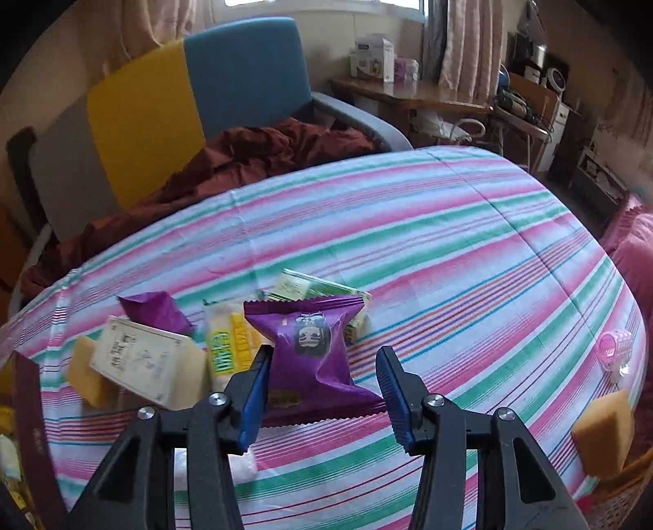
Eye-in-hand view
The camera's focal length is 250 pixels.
### Compare the depth of the point at [467, 237] and the point at [404, 314]. Which is farther? Use a full sentence.
Of the two, the point at [467, 237] and the point at [404, 314], the farther is the point at [467, 237].

### What's the range from the camera to the point at [236, 320] in m? Use a full sentence.
The distance between the lens and the point at [236, 320] is 0.185 metres.

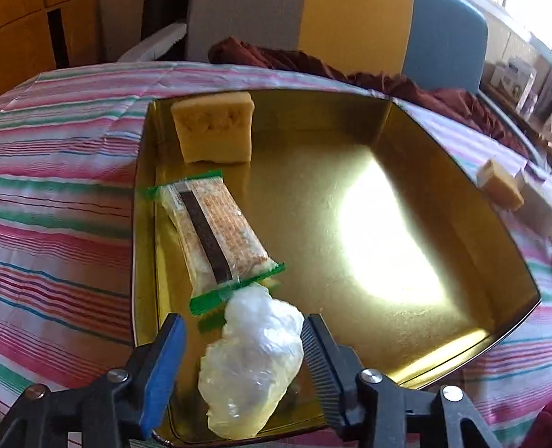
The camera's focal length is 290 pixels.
### Compare the depth of the point at [315, 321] and the point at [305, 229]. Which is farther? Use a full sentence.
Of the two, the point at [315, 321] and the point at [305, 229], the farther is the point at [305, 229].

### What's the range from the camera to the point at [15, 103] in m? Use a full sentence.
The distance between the lens and the point at [15, 103] is 0.340 metres.

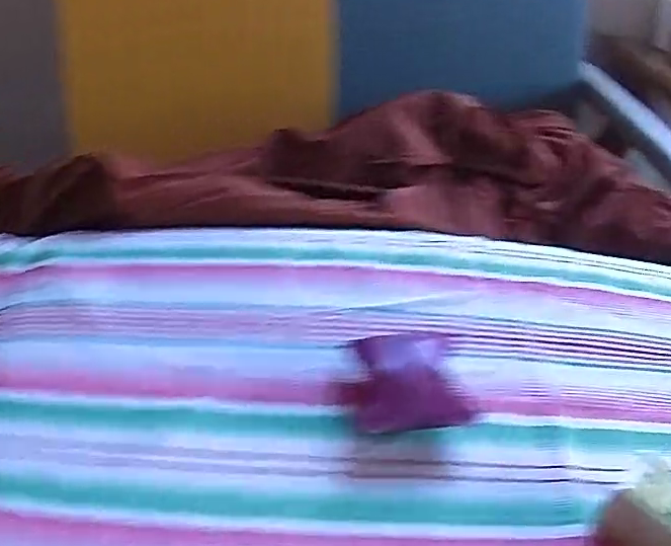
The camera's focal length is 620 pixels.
### Compare the depth of the point at [600, 376] and the point at [446, 407]. Which is farther? Use a full sentence.
Of the two, the point at [600, 376] and the point at [446, 407], the farther is the point at [600, 376].

### What's the range from the camera to the point at [649, 67] in m? Use a full sentence.
The distance between the lens and the point at [649, 67] is 0.954 metres.

